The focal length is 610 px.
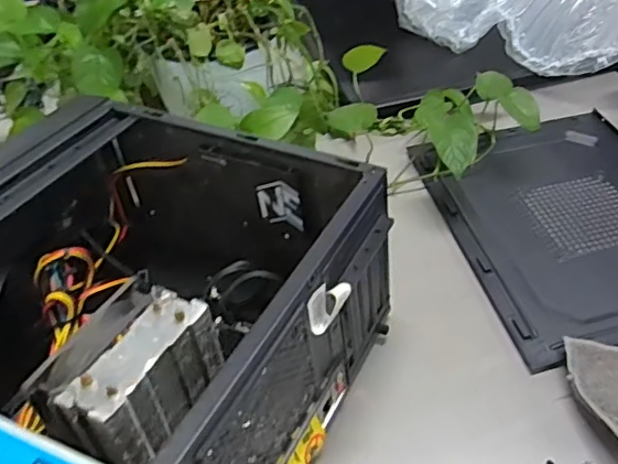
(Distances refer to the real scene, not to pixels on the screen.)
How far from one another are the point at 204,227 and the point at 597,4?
2.422 ft

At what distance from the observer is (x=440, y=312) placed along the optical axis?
56.1 cm

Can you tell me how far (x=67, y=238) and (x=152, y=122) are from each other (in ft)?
0.378

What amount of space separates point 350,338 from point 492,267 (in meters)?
0.184

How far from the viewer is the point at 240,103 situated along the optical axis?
2.272ft

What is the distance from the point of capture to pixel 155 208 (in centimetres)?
58.1

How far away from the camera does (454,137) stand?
0.608 meters

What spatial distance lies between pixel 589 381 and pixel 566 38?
561mm

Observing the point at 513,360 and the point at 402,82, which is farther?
the point at 402,82

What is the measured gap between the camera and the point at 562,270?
58.1 centimetres

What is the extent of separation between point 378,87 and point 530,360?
631 mm

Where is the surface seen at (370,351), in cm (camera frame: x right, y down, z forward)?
(5.5, 10.2, 53.2)

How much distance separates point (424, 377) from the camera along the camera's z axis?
1.691 ft

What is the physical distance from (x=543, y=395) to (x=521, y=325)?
0.068 m

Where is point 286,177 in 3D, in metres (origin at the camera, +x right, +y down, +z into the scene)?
(-0.016, -0.044, 0.500)

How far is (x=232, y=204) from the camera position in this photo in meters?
0.569

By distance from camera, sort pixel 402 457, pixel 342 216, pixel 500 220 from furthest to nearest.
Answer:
pixel 500 220 > pixel 402 457 > pixel 342 216

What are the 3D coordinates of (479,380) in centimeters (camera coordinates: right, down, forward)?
(14.5, 12.5, 50.8)

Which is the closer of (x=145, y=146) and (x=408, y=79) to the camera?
(x=145, y=146)

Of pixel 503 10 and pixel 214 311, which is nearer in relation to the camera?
pixel 214 311

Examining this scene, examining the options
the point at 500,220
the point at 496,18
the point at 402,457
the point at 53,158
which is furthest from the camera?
the point at 496,18

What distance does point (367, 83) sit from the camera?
3.378 feet

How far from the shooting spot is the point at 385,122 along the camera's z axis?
2.563ft
